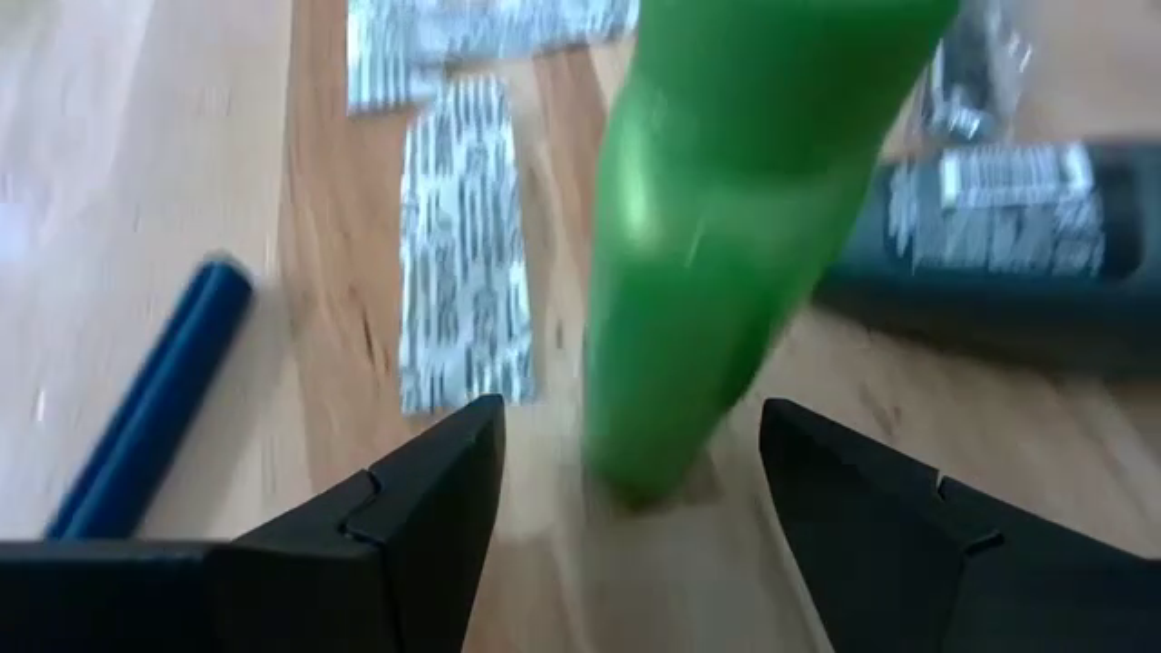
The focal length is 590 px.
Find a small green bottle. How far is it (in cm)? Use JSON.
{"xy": [735, 236], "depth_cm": 5.9}
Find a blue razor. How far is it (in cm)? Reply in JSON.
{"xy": [156, 403], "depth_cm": 11.5}
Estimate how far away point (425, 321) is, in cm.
13.0
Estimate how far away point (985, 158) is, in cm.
11.9
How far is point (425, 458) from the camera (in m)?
0.080
